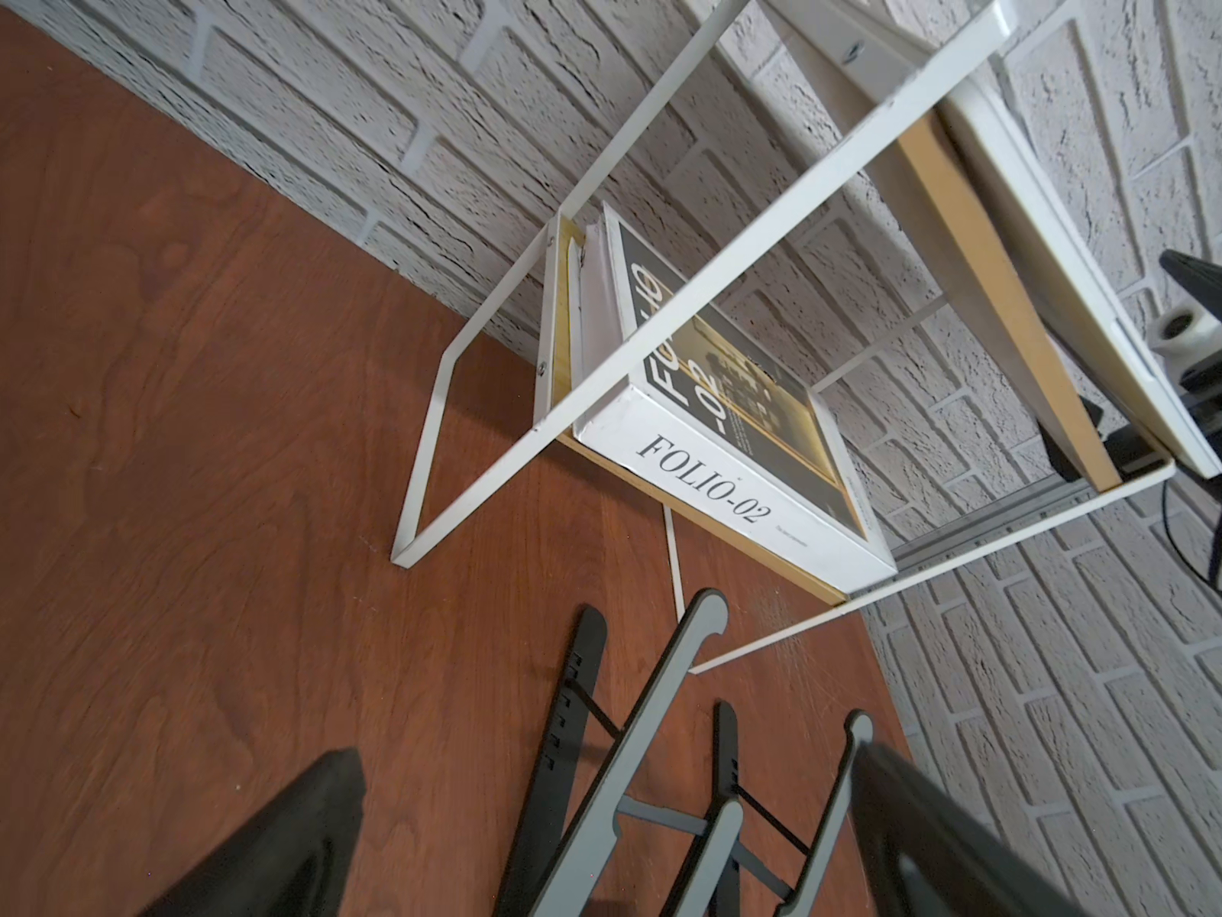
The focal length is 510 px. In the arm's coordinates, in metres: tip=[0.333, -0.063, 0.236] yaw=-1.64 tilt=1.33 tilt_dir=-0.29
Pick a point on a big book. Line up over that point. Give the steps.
Big book: pixel (728, 477)
Going straight down, the gripper lands at: (255, 901)
Gap right in the image: about 0.112 m
Gap up in the image: about 0.161 m
Image right, in the arm's axes = (cos(yaw), sin(yaw)) = (cos(-1.64), sin(-1.64)) = (-0.069, -0.998)
Image up, in the arm's axes = (-sin(yaw), cos(yaw)) = (0.998, -0.069)
Move = gap right * image right + gap up * image up = 0.112 * (-0.069, -0.998) + 0.161 * (0.998, -0.069) = (0.153, -0.123) m
Goal = tip + move = (0.333, -0.063) + (0.153, -0.123) = (0.486, -0.186) m
Distance to move = sqrt(0.153^2 + (-0.123)^2) = 0.196 m
Already lined up (within 0.02 m)? 0.196 >= 0.02, so no
